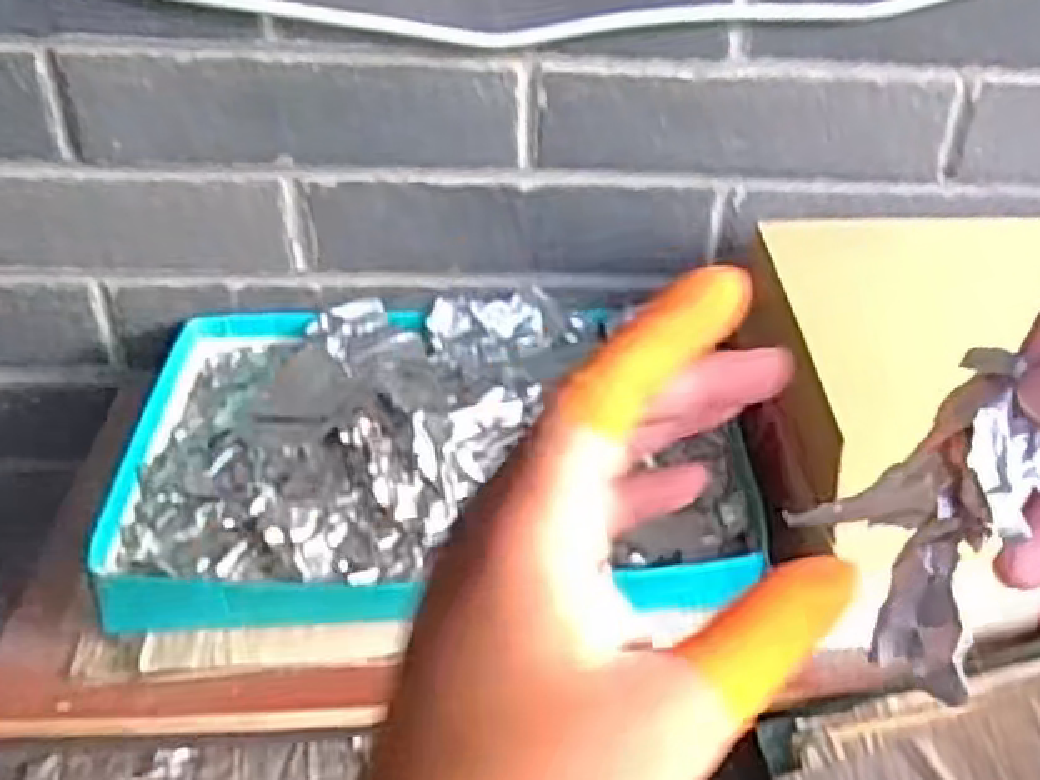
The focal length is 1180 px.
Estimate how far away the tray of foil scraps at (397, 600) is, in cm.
59.9
